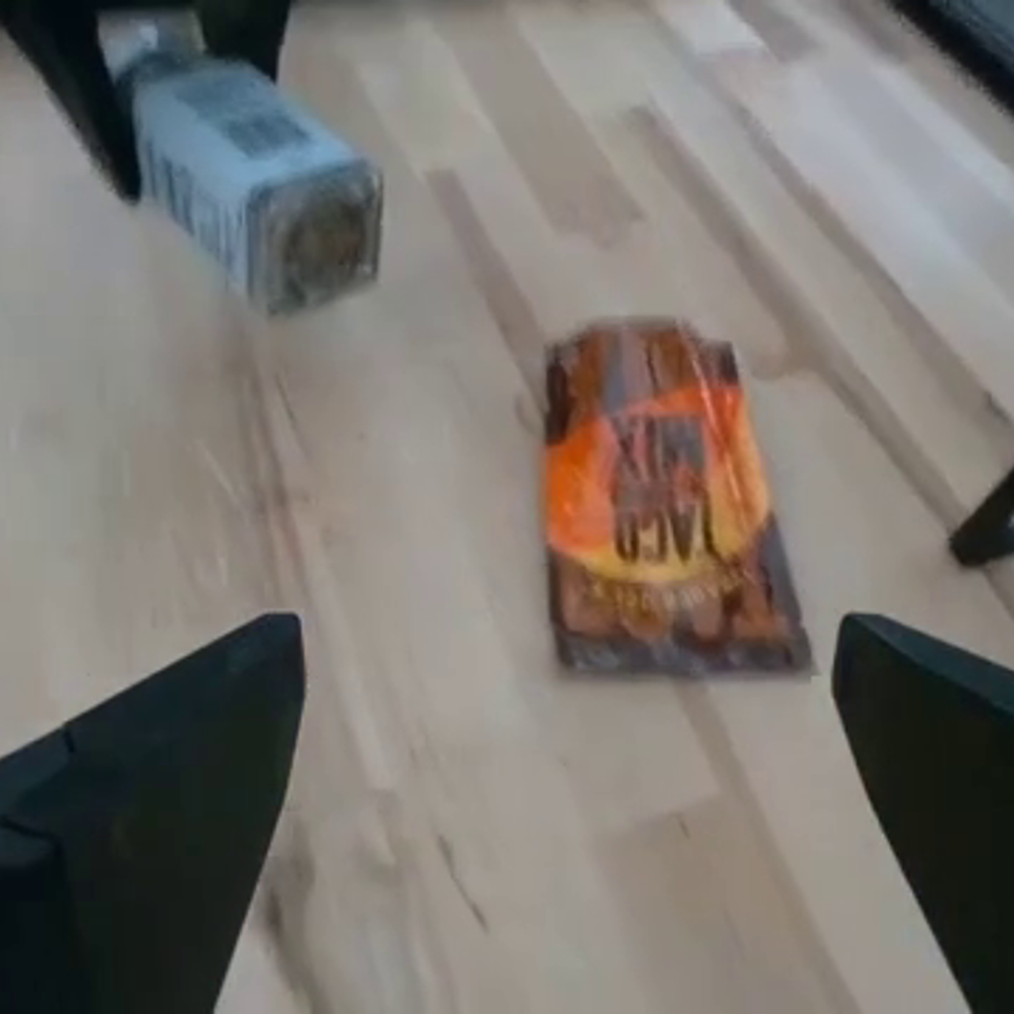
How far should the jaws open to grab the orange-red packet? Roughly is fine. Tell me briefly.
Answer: 8 centimeters wide.
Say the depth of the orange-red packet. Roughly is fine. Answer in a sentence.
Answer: I'd say 29 centimeters.
